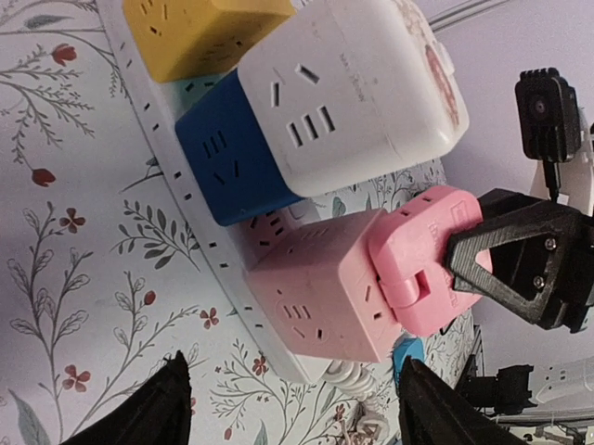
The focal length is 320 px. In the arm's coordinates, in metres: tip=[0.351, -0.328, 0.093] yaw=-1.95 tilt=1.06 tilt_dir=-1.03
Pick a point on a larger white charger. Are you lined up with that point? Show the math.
Larger white charger: pixel (359, 55)
Going straight down, the gripper lands at: (174, 351)
Gap right in the image: about -0.017 m, ignoring height (the point only appears right of the landing spot because of the viewpoint)
Gap up in the image: about 0.092 m
Image right, in the arm's axes = (cos(yaw), sin(yaw)) = (cos(-1.95), sin(-1.95)) = (-0.370, -0.929)
Image up, in the arm's axes = (-sin(yaw), cos(yaw)) = (0.929, -0.370)
Move = gap right * image right + gap up * image up = -0.017 * (-0.370, -0.929) + 0.092 * (0.929, -0.370) = (0.092, -0.018) m
Goal = tip + move = (0.351, -0.328) + (0.092, -0.018) = (0.443, -0.346) m
Distance to move = sqrt(0.092^2 + (-0.018)^2) = 0.094 m
Lined up (within 0.02 m)? 0.094 >= 0.02, so no
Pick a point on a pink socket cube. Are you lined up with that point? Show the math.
Pink socket cube: pixel (316, 289)
Going straight down, the gripper lands at: (174, 351)
Gap right in the image: about 0.033 m
Gap up in the image: about 0.034 m
Image right, in the arm's axes = (cos(yaw), sin(yaw)) = (cos(-1.95), sin(-1.95)) = (-0.370, -0.929)
Image up, in the arm's axes = (-sin(yaw), cos(yaw)) = (0.929, -0.370)
Move = gap right * image right + gap up * image up = 0.033 * (-0.370, -0.929) + 0.034 * (0.929, -0.370) = (0.019, -0.043) m
Goal = tip + move = (0.351, -0.328) + (0.019, -0.043) = (0.370, -0.371) m
Distance to move = sqrt(0.019^2 + (-0.043)^2) = 0.047 m
Lined up (within 0.02 m)? 0.047 >= 0.02, so no
